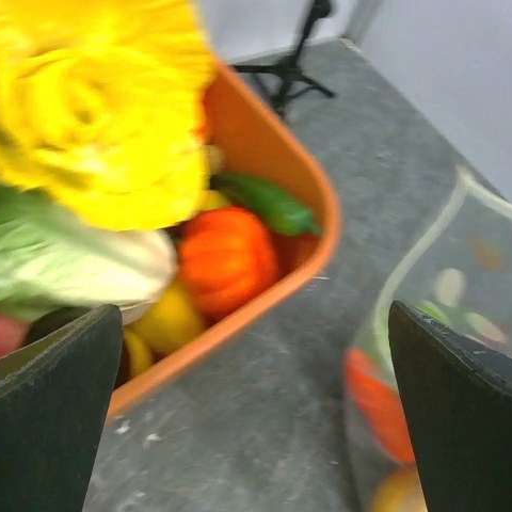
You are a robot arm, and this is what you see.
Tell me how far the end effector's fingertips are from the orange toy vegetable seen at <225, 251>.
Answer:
approximately 161 mm
